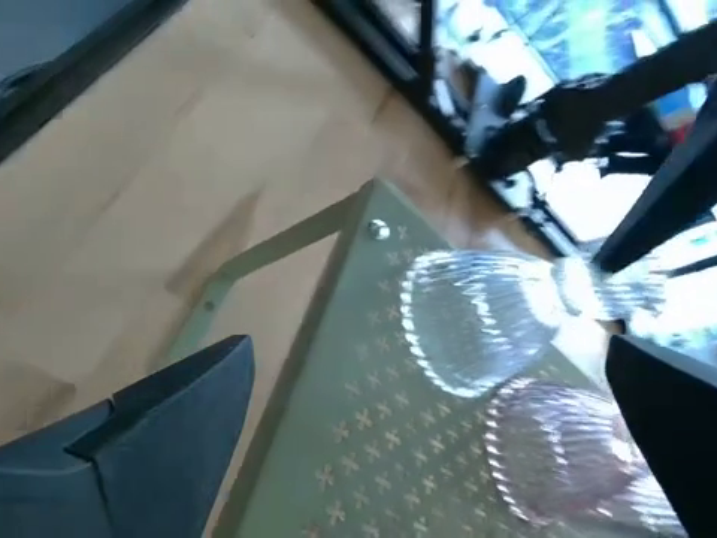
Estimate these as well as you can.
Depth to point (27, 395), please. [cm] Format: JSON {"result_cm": 24.9}
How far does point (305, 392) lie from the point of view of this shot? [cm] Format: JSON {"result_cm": 16.3}
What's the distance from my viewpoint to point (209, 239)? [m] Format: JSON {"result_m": 0.338}
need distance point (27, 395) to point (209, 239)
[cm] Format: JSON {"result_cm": 13.6}
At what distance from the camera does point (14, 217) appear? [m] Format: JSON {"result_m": 0.265}
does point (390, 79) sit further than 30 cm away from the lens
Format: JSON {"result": true}
